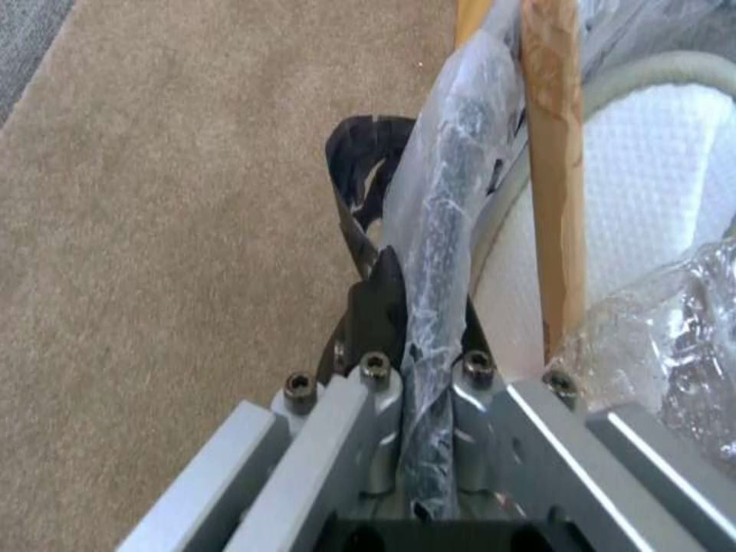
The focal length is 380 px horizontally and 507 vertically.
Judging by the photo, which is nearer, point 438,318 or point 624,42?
point 438,318

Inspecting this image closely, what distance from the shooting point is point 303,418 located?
0.299ft

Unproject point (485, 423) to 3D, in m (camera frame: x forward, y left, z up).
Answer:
(0.088, -0.028, -0.026)

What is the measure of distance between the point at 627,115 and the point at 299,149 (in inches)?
16.89

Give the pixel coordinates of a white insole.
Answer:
(652,176)

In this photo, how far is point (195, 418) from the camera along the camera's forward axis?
0.39 m

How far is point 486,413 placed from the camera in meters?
0.09

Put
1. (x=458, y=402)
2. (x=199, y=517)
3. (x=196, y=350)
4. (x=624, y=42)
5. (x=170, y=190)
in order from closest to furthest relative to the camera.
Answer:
(x=199, y=517), (x=458, y=402), (x=624, y=42), (x=196, y=350), (x=170, y=190)

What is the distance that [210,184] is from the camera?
482 mm

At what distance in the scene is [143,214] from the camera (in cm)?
45.4

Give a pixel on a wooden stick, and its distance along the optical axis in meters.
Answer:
(556, 154), 0.110 meters

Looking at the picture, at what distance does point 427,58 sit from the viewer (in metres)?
0.62

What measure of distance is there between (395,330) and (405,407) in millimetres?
18

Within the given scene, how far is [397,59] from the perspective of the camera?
61.0 cm

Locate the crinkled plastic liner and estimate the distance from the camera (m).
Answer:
[438, 253], 0.095 m

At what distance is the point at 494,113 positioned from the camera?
0.318 ft

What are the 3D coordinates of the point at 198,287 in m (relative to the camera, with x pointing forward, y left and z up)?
(0.437, 0.197, -0.008)

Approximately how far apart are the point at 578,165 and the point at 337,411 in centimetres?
8.9

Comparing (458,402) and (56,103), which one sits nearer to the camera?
(458,402)

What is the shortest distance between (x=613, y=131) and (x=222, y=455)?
0.17 metres
